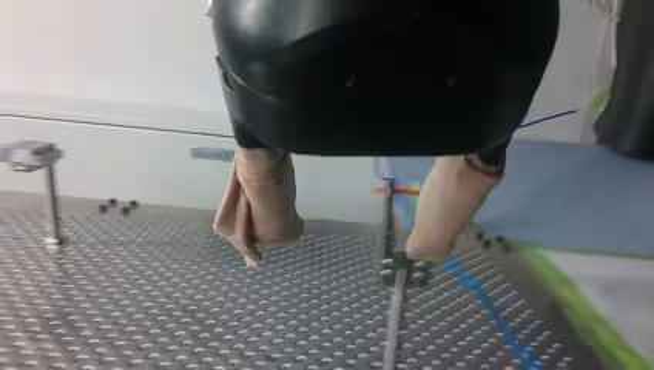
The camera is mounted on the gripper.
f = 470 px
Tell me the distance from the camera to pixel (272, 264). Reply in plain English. The range from the camera to pixel (272, 264) is 54cm.
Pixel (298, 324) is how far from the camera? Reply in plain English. Judging by eye, pixel (298, 324) is 42cm from the camera.
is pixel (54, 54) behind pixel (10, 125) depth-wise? Yes.
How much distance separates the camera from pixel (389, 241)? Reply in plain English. Relative to the camera, pixel (389, 241) sits at a depth of 27cm.
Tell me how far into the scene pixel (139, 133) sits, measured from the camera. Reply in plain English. From the viewpoint of this photo, pixel (139, 133) is 109cm away.
